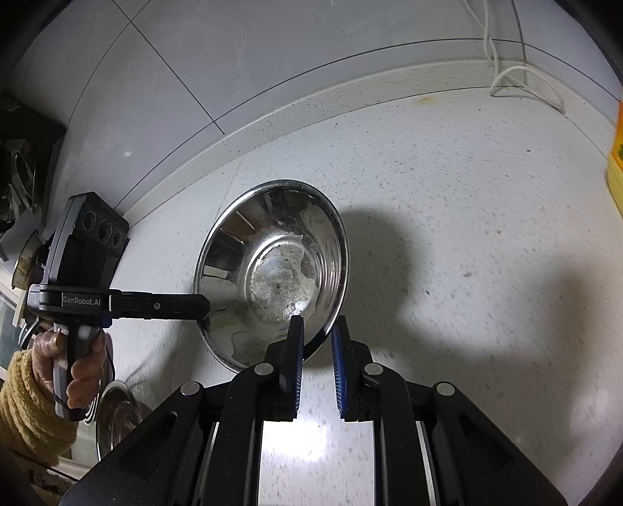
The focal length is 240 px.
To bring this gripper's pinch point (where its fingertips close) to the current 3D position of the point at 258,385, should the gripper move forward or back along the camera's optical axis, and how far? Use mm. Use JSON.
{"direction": "back", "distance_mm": 62}

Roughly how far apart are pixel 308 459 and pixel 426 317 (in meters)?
0.131

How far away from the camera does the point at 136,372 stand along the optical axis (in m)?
0.258

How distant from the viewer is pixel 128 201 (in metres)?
0.527

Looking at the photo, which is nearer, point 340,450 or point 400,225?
point 340,450

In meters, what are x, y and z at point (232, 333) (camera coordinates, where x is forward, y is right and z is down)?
(0.157, -0.056, 0.050)

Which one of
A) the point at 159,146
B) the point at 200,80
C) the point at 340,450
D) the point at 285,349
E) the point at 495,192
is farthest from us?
the point at 159,146

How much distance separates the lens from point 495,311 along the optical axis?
0.403 ft

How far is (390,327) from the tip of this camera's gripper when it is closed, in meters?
0.059

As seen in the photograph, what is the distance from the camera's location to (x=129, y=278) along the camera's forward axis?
416mm

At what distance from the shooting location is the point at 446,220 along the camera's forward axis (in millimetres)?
171

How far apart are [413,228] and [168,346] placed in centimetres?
30.1

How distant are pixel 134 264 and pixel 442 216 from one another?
22.44 inches

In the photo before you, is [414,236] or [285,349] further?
[414,236]

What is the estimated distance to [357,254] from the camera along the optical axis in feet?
0.639

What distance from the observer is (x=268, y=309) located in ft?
0.561

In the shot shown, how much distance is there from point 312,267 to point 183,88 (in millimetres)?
399

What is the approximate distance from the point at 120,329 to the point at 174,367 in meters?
0.242

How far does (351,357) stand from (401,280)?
10.0 cm

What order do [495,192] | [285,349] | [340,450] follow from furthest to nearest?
[495,192] > [340,450] > [285,349]

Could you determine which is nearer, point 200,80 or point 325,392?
point 325,392

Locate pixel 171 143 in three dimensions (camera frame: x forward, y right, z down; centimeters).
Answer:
(39.2, -29.2, -24.6)

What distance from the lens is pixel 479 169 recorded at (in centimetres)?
17.6

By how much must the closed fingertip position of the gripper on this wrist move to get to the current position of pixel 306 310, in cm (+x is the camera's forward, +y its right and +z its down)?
(3.0, -0.5, -0.4)

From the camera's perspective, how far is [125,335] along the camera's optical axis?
320 mm

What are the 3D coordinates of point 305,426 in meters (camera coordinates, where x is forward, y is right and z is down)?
(0.141, -0.005, 0.117)

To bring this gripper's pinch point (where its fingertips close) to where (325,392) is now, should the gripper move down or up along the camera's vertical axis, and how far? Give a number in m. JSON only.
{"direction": "down", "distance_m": 0.054}
